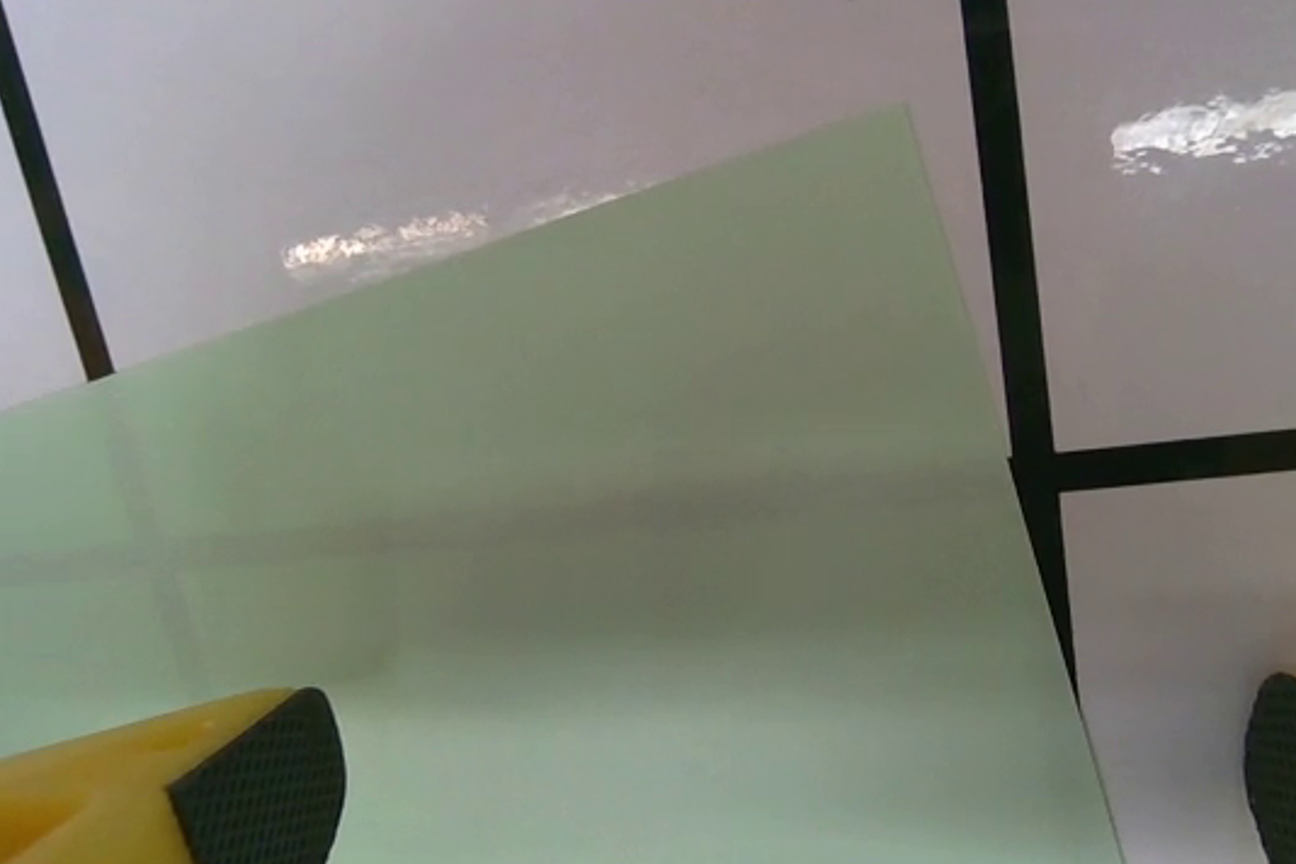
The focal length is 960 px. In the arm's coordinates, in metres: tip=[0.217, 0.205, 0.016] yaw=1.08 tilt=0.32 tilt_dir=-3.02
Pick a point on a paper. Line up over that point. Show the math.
Paper: pixel (600, 593)
Going straight down, the gripper lands at: (803, 693)
Gap right in the picture ≈ -0.021 m
Gap up in the picture ≈ 0.010 m
Picture right, in the arm's axes = (cos(yaw), sin(yaw)) = (cos(1.08), sin(1.08)) = (0.471, 0.882)
Picture up, in the arm's axes = (-sin(yaw), cos(yaw)) = (-0.882, 0.471)
Move = gap right * picture right + gap up * picture up = -0.021 * (0.471, 0.882) + 0.010 * (-0.882, 0.471) = (-0.019, -0.014) m
Goal = tip + move = (0.217, 0.205) + (-0.019, -0.014) = (0.198, 0.191) m
Length of the move = sqrt((-0.019)^2 + (-0.014)^2) = 0.024 m
Lined up before moving (within 0.02 m)? 0.024 >= 0.02, so no
